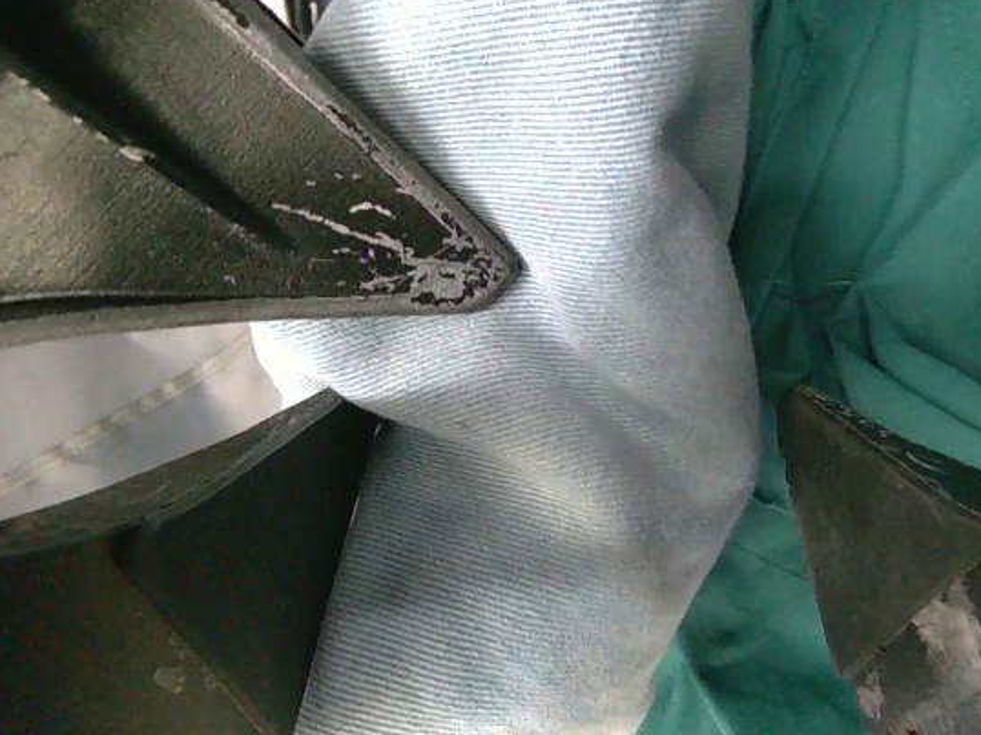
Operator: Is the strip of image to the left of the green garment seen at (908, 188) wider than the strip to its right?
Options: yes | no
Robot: yes
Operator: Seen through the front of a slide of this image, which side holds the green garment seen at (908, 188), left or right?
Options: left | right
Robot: right
